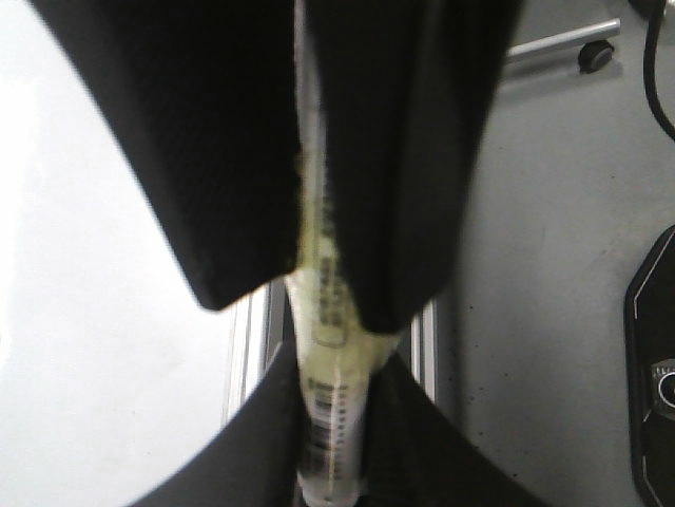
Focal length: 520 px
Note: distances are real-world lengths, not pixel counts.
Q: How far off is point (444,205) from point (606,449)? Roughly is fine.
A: 41 inches
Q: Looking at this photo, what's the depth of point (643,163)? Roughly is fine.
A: 40 inches
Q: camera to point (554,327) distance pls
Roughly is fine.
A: 39 inches
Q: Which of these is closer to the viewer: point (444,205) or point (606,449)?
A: point (444,205)
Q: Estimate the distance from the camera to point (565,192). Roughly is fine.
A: 42 inches
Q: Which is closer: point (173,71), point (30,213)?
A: point (173,71)
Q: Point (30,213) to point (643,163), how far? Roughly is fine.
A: 42 inches
